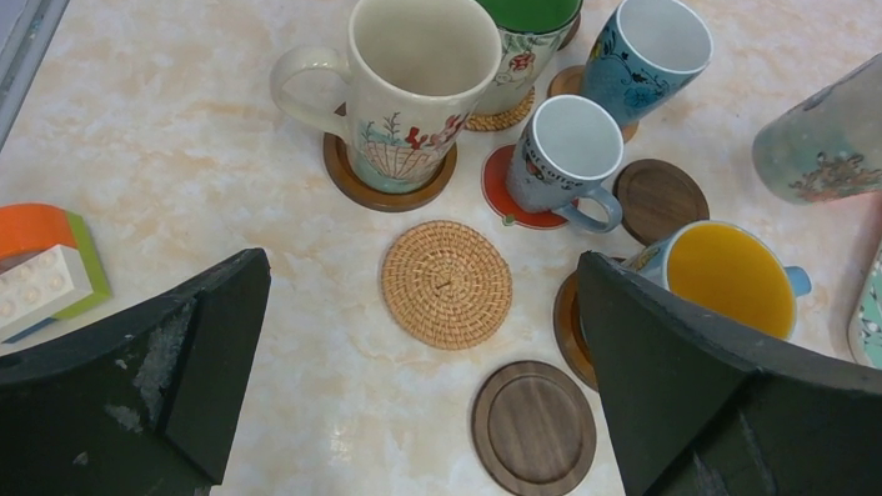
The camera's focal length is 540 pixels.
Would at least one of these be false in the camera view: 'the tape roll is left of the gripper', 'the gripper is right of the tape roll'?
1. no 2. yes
1
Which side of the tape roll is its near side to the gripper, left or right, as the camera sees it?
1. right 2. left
1
